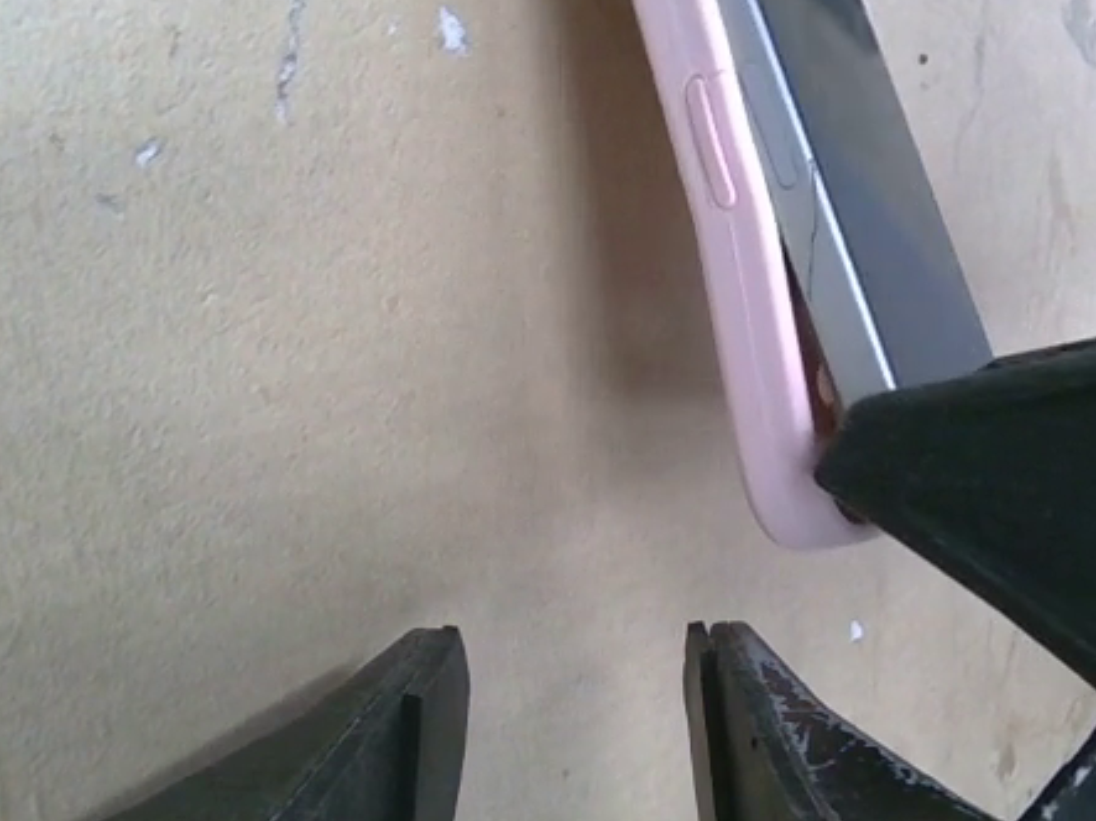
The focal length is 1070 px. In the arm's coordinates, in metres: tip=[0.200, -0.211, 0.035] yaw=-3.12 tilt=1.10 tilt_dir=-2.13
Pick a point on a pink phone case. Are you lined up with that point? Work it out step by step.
Pink phone case: pixel (800, 515)
Spot straight below the gripper: (457, 629)
Offset right in the image: about 0.014 m
Offset up in the image: about 0.019 m
Image right, in the arm's axes = (cos(yaw), sin(yaw)) = (cos(-3.12), sin(-3.12)) = (-1.000, -0.022)
Image up, in the arm's axes = (-sin(yaw), cos(yaw)) = (0.022, -1.000)
Move = offset right * image right + offset up * image up = 0.014 * (-1.000, -0.022) + 0.019 * (0.022, -1.000) = (-0.014, -0.019) m
Goal = tip + move = (0.200, -0.211) + (-0.014, -0.019) = (0.186, -0.230) m
Distance to move = sqrt((-0.014)^2 + (-0.019)^2) = 0.024 m
Lined up (within 0.02 m)? 0.024 >= 0.02, so no
